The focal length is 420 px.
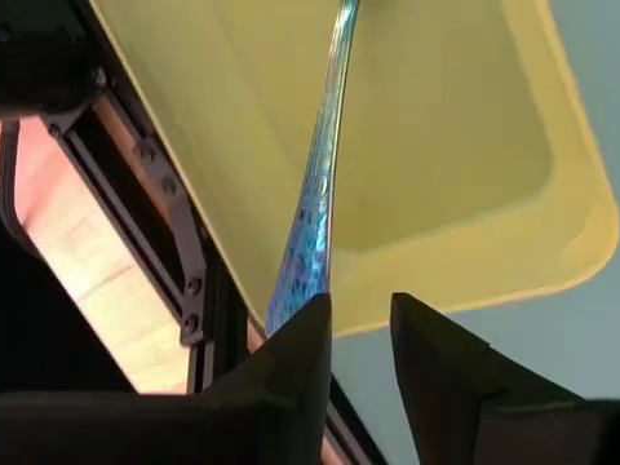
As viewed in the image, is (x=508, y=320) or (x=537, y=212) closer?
(x=537, y=212)

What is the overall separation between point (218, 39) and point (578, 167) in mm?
164

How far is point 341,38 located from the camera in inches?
6.68

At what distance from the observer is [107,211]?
0.254 metres

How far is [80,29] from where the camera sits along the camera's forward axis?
7.77 inches

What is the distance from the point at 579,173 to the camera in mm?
158

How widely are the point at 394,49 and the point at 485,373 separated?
14.8 cm

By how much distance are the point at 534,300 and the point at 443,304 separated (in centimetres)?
7.6

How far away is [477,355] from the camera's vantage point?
7.0 cm

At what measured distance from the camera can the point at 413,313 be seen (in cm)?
9.0

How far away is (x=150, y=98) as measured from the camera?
158 mm

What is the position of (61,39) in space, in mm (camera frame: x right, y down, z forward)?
(-111, -86, 188)

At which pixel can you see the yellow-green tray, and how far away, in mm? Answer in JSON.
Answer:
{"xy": [470, 142], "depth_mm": 173}

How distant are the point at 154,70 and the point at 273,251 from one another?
0.284ft

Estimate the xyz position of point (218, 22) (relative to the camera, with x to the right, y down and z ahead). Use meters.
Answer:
(-0.042, -0.097, 0.195)

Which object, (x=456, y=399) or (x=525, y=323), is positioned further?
(x=525, y=323)

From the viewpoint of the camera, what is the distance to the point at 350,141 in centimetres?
19.5

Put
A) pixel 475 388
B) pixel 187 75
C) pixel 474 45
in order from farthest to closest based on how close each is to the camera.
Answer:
pixel 187 75
pixel 474 45
pixel 475 388
